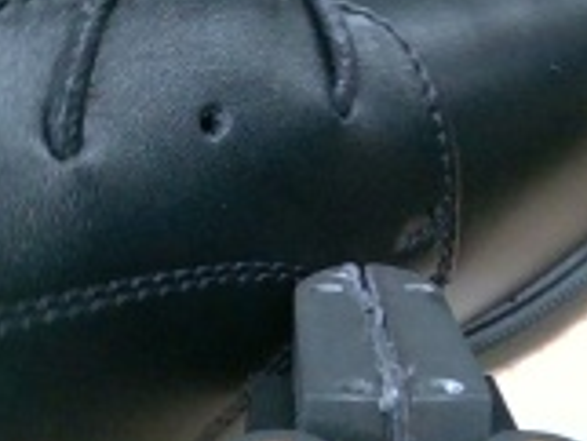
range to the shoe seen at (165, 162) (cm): 9.0
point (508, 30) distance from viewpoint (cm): 12.4
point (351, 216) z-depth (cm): 10.7
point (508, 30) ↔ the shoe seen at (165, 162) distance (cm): 6.3
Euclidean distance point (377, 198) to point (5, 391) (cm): 5.4
